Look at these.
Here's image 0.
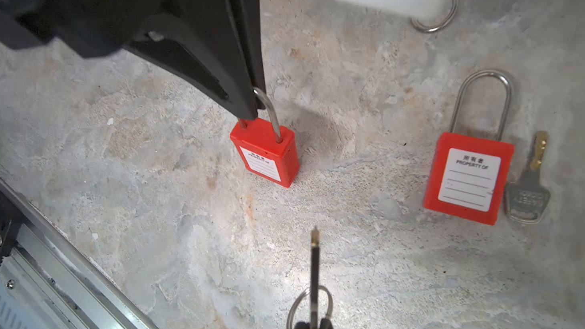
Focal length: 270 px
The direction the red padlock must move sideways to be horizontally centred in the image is left.
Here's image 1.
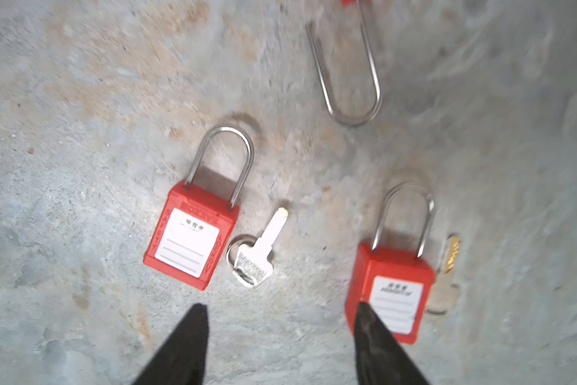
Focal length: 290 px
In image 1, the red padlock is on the left.
